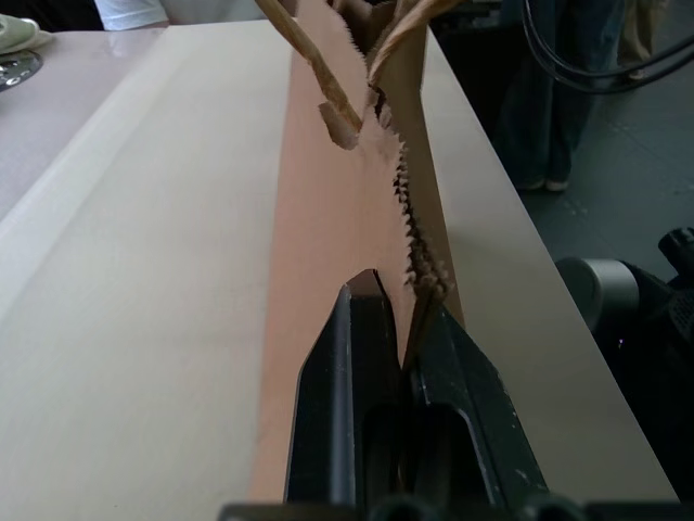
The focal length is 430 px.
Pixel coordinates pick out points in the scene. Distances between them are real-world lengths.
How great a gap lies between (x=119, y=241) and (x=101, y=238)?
0.048 ft

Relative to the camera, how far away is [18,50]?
0.609m

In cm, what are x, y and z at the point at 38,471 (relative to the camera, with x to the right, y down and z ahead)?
(-13.0, 8.7, 18.5)

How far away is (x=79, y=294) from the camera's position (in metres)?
0.255

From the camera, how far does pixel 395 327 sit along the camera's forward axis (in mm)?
72

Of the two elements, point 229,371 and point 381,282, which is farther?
point 229,371

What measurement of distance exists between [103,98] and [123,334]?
347 mm

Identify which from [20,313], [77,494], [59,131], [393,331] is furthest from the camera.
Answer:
[59,131]

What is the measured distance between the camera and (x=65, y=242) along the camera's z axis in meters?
0.290

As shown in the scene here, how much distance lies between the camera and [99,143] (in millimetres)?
386

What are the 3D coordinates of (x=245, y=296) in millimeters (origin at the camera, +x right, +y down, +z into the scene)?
(-56, 17, 247)

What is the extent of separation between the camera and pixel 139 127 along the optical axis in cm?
40.4

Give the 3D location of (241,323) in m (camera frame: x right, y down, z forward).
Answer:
(-0.055, 0.031, 0.235)

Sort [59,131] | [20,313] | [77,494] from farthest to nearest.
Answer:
1. [59,131]
2. [20,313]
3. [77,494]

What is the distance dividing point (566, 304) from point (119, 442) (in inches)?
9.04

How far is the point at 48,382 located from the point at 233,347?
0.092 metres

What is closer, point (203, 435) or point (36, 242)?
point (203, 435)

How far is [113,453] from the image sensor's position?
0.189 m

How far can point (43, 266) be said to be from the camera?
10.79 inches

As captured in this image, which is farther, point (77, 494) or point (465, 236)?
point (465, 236)

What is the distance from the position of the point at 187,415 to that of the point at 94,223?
0.177 meters

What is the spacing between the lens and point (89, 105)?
0.450 metres

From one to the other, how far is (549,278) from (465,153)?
133 millimetres
